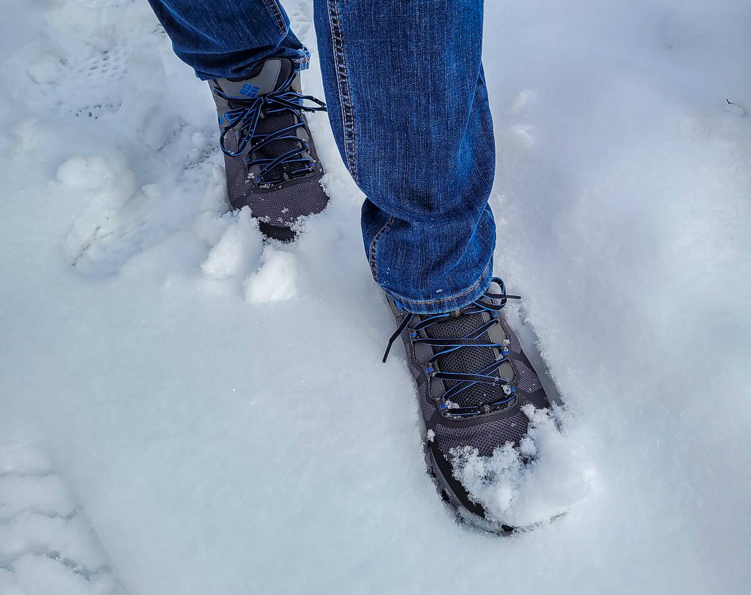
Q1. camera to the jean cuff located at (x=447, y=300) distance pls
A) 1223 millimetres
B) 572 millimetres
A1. B

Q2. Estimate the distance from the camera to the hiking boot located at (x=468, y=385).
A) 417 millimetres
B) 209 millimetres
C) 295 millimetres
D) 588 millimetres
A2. D

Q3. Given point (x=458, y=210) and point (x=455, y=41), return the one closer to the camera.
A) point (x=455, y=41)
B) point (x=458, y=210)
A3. A

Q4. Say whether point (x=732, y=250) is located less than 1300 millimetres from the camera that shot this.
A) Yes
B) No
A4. A

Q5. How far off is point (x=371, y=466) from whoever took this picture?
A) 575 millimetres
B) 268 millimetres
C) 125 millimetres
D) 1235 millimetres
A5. A

